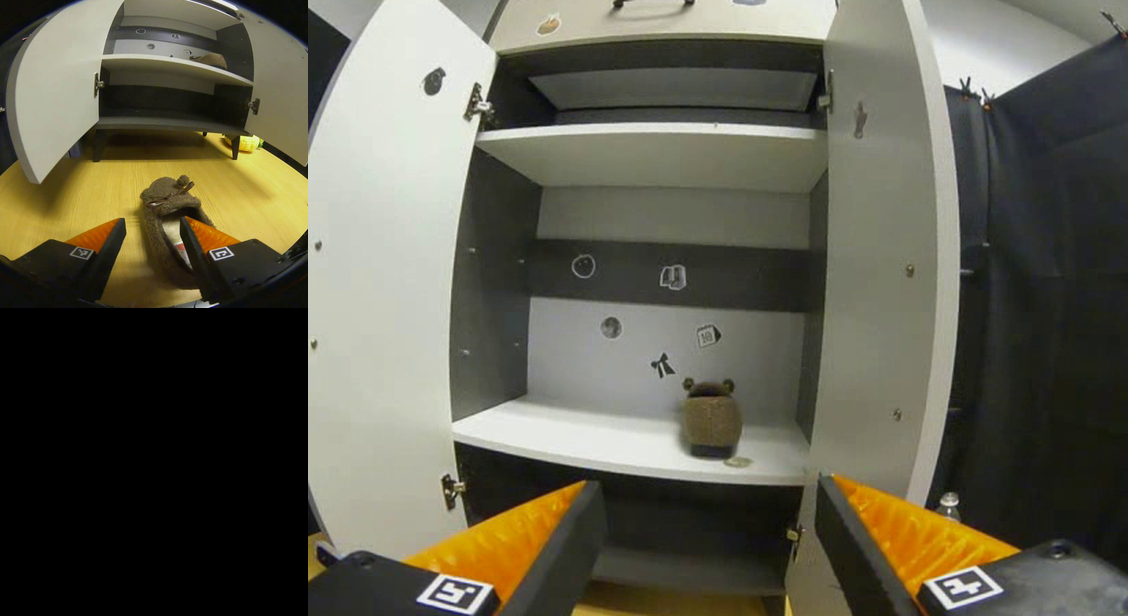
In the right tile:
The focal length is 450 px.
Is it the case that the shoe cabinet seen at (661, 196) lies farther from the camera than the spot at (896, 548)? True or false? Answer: true
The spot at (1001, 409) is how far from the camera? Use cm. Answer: 92.4 centimeters or so.
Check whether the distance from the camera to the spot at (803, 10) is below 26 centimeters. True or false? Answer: false
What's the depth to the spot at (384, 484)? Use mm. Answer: Its depth is about 325 millimeters.
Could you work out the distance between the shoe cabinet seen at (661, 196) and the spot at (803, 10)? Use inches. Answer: I'd say 17.5 inches.
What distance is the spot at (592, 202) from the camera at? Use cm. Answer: Close to 76.2 centimeters.
